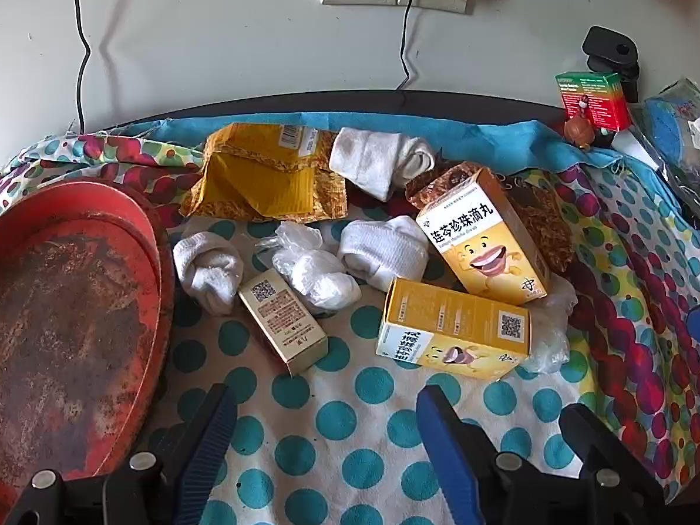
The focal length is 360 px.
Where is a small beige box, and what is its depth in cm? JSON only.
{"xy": [280, 315], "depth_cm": 21.2}
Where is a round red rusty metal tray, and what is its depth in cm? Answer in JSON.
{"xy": [45, 342], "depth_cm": 23.3}
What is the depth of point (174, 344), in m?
0.23
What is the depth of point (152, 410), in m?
0.21
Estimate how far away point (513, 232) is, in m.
0.19
